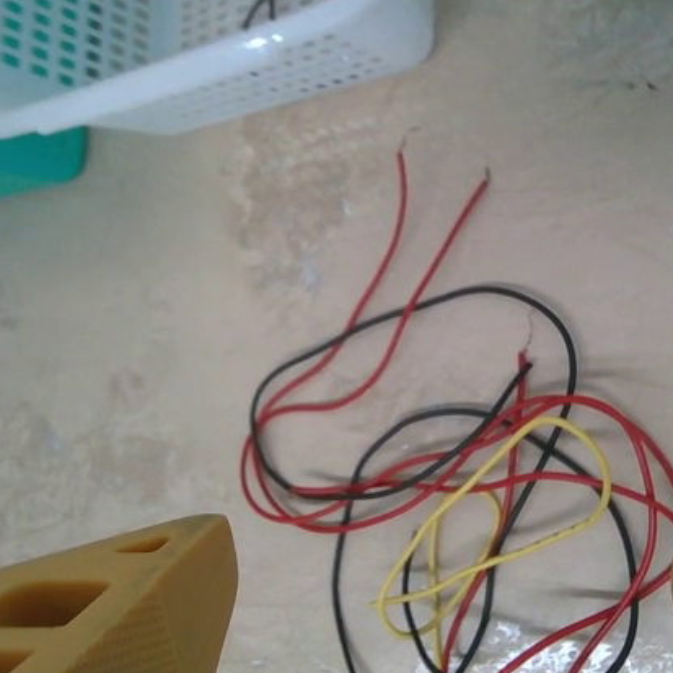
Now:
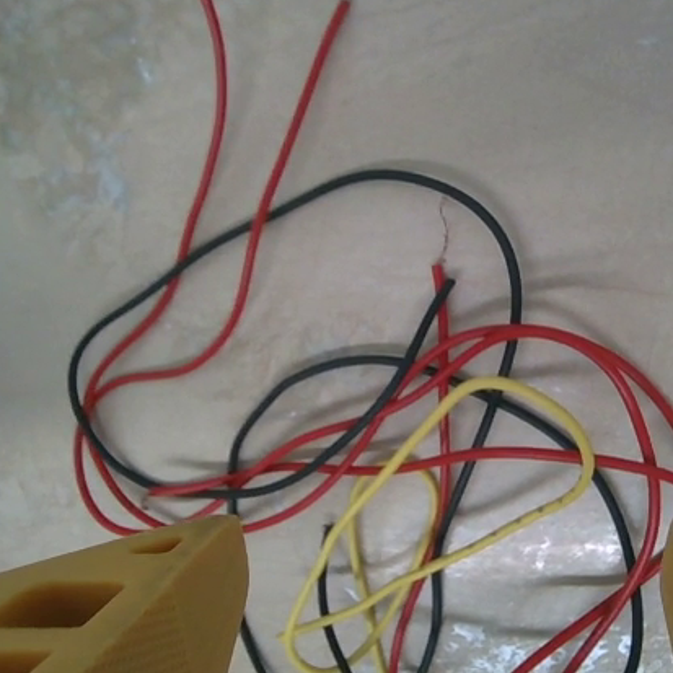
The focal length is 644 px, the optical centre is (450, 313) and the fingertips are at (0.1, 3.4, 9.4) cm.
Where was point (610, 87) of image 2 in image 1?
[647, 253]
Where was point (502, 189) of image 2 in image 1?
[571, 309]
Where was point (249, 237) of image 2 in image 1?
[399, 320]
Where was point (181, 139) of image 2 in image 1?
[362, 252]
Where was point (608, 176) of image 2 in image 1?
[641, 308]
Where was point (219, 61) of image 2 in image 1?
[401, 208]
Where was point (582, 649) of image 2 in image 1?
[590, 641]
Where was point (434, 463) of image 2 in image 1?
[501, 484]
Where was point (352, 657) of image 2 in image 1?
[422, 629]
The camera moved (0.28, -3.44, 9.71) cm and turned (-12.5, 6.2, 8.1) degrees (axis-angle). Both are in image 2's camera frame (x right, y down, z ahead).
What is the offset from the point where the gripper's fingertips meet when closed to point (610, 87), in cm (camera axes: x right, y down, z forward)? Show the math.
Same point in image 1: (647, 253)
Lens distortion: small
Corrected for the turn = (647, 253) rotated by (12.5, -6.2, -8.1) degrees = (560, 86)
Shift in x = 560 - 610 = -50 px
Pixels from centre = 560 - 450 = 110 px
Depth = (focal length × move right - pixels from centre × move ahead) / shift = (644 × 0.28 - 110 × 9.71) / (-50) = (180.32 - 1068.1) / (-50) = -887.78 / (-50) = 17.8 cm
Right of the camera = (x - centre x) × depth / focal length = (610 - 450) × 17.8 / 644 = 4.4 cm
Down from the camera = (y - centre y) × depth / focal length = (87 - 313) × 17.8 / 644 = -6.2 cm
From the fingertips = (right, down, depth) - fingertips = (4.4, -6.2, 17.8) - (0.1, 3.4, 9.4) = (4.3, -9.6, 8.4) cm
Between the fingers? no
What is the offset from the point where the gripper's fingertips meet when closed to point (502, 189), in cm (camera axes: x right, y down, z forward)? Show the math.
Same point in image 1: (571, 309)
Lens distortion: small
Corrected for the turn = (571, 309) rotated by (12.5, -6.2, -8.1) degrees = (491, 155)
Shift in y = 155 - 189 = -34 px
Pixels from centre = 155 - 313 = -158 px
Depth = (focal length × move down - pixels from centre × move ahead) / shift = (644 × (-3.44) - (-158) × 9.71) / (-34) = (-2215.36 - (-1534.18)) / (-34) = -681.18 / (-34) = 20.0 cm
Right of the camera = (x - centre x) × depth / focal length = (502 - 450) × 20.0 / 644 = 1.6 cm
Down from the camera = (y - centre y) × depth / focal length = (189 - 313) × 20.0 / 644 = -3.9 cm
From the fingertips = (right, down, depth) - fingertips = (1.6, -3.9, 20.0) - (0.1, 3.4, 9.4) = (1.5, -7.3, 10.6) cm
Between the fingers? no
